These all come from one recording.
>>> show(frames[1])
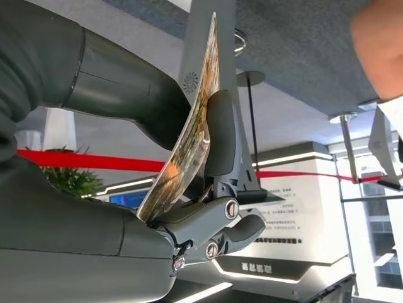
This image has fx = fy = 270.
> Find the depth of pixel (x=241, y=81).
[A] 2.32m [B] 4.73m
[A]
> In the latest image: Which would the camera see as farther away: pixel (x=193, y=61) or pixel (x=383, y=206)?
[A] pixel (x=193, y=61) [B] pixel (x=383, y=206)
[B]
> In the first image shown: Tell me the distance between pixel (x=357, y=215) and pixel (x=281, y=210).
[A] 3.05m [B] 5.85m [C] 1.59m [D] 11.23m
[C]
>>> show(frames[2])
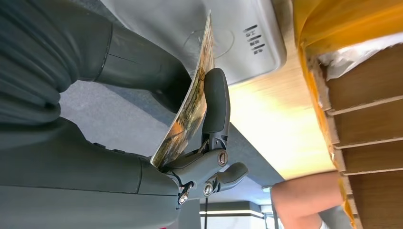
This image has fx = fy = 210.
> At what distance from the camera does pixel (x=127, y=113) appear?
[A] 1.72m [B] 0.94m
[A]
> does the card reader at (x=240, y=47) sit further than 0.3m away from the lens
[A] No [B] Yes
[A]
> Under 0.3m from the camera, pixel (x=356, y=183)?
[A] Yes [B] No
[A]
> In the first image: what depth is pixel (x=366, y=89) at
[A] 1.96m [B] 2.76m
[B]
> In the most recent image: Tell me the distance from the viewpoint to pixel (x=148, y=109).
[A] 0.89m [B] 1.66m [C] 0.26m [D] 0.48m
[B]
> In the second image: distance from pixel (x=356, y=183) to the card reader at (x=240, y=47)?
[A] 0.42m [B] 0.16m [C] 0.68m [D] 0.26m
[B]
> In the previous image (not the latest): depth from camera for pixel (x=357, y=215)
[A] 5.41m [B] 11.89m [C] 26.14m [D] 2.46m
[A]
